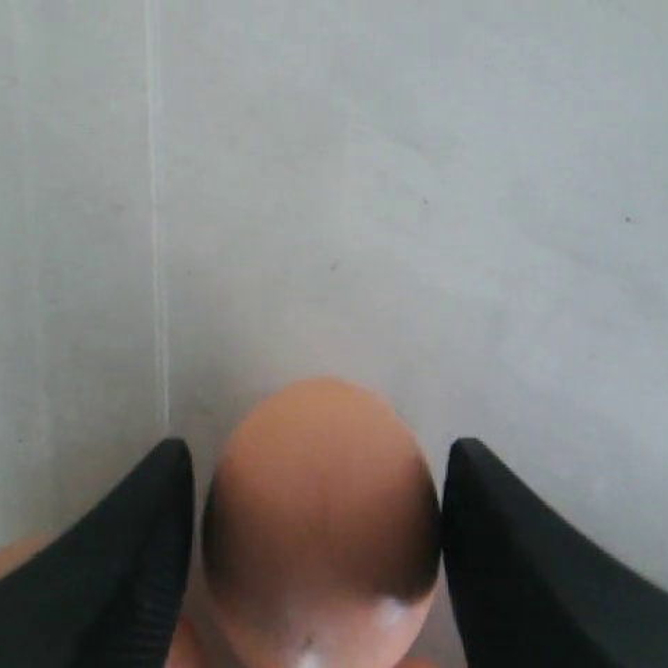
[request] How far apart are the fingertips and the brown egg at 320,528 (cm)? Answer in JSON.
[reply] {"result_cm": 1.6}
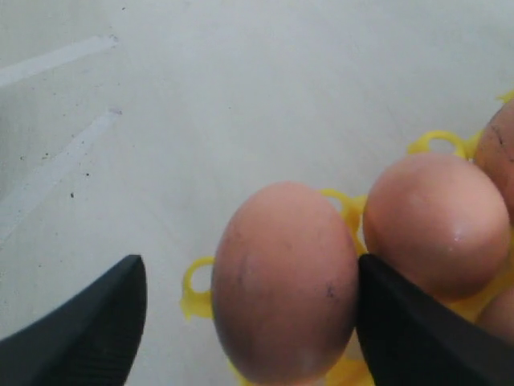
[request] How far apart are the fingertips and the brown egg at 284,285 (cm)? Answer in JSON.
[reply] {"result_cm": 2.9}
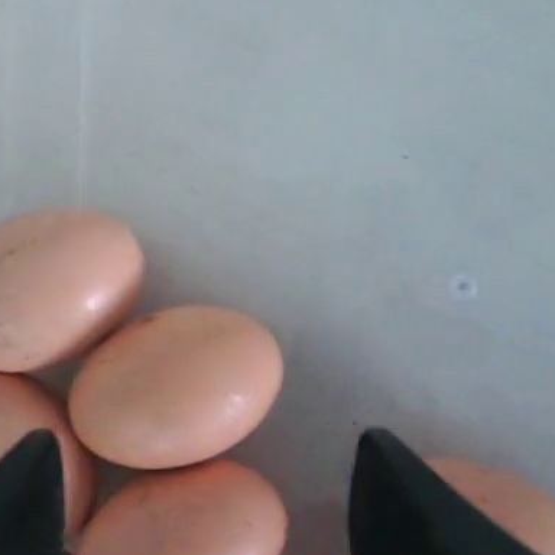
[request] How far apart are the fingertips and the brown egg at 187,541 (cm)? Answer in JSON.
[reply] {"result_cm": 5.1}
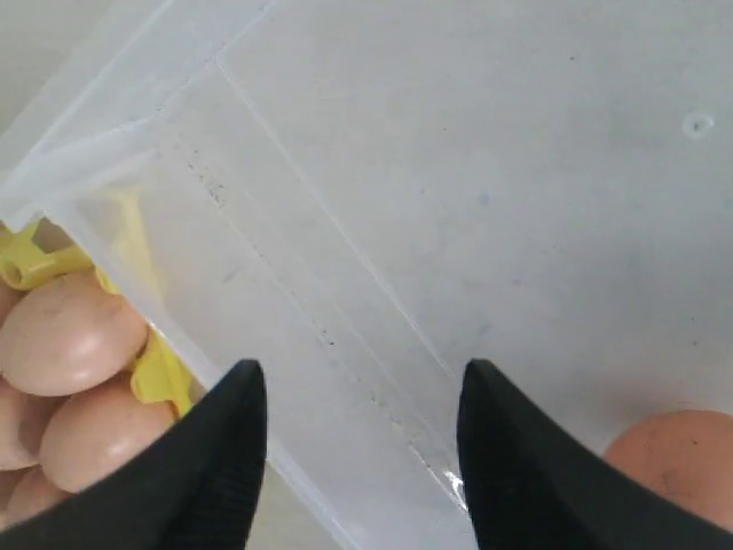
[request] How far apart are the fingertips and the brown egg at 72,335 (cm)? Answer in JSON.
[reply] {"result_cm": 13.4}
